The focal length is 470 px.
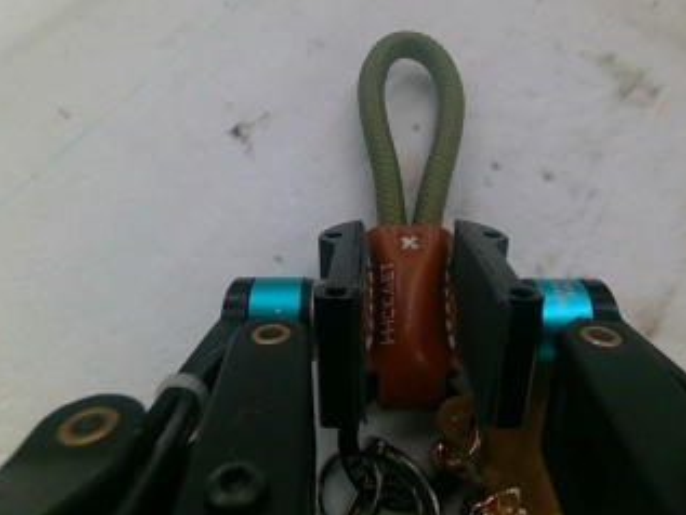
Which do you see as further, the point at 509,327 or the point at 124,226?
the point at 124,226

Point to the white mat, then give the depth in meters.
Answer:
(104,137), 0.143 meters

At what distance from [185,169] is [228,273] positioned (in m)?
0.04

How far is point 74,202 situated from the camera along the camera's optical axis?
134mm

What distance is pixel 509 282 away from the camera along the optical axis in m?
0.07

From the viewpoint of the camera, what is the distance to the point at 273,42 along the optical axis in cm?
15.4

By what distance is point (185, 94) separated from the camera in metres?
0.15

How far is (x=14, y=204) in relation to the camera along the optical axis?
0.445 ft

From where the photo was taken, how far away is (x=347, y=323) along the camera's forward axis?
0.241ft

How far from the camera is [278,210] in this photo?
0.13 m

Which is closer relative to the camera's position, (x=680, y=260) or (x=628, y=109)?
(x=680, y=260)

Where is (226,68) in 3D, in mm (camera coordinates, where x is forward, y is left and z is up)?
(151, 37, 60)

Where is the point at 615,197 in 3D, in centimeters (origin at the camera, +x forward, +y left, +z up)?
(11.9, -7.2, 1.6)

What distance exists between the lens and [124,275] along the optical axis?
12.3 cm

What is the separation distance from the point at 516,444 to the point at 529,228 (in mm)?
59

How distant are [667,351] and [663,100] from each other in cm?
7.6

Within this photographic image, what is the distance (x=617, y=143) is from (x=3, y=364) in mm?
168

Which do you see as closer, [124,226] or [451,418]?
[451,418]
